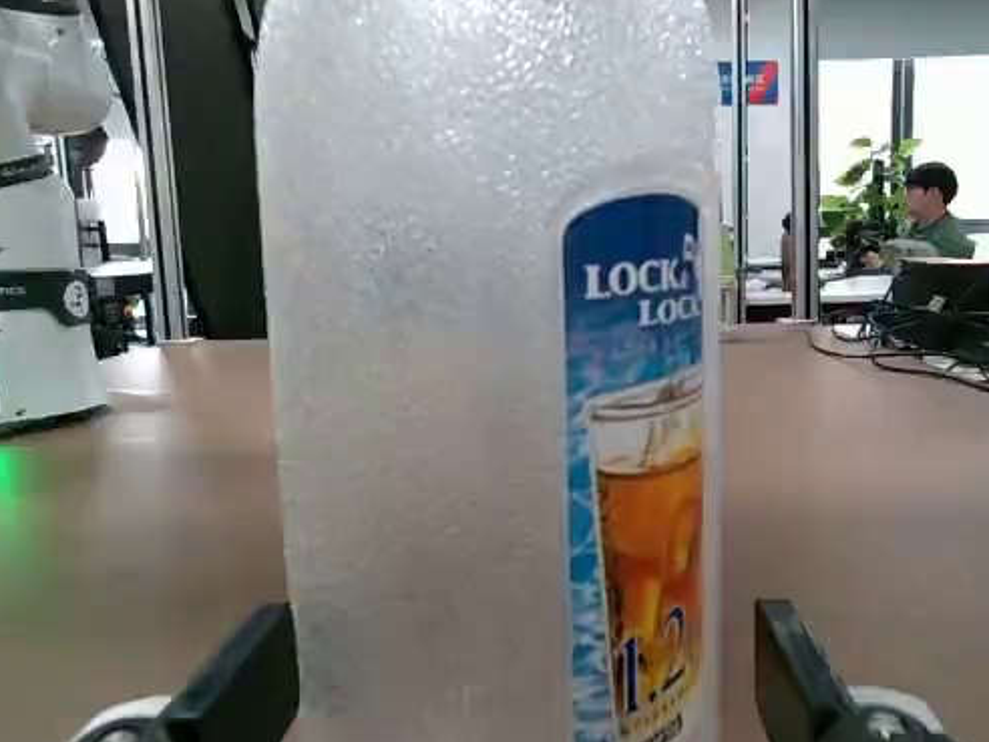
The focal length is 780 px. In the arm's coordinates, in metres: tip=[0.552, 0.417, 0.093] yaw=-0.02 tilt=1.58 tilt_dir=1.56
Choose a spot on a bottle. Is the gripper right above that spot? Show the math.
Bottle: pixel (493, 332)
Spot straight below the gripper: below the picture
Offset right in the picture ≈ -0.002 m
Offset up in the picture ≈ -0.029 m, after correcting for the viewing angle (in raw pixels, the point is above the landing spot)
Picture right, in the arm's axes = (cos(yaw), sin(yaw)) = (cos(-0.02), sin(-0.02)) = (1.000, -0.020)
Picture up, in the arm's axes = (-sin(yaw), cos(yaw)) = (0.020, 1.000)
Move = offset right · picture right + offset up · picture up = -0.002 · (1.000, -0.020) + (-0.029) · (0.020, 1.000) = (-0.003, -0.029) m
Target = tip + move = (0.552, 0.417) + (-0.003, -0.029) = (0.549, 0.388) m
Distance to move = √((-0.003)² + (-0.029)²) = 0.029 m
Lined up (within 0.02 m)? 0.029 ≥ 0.02, so no
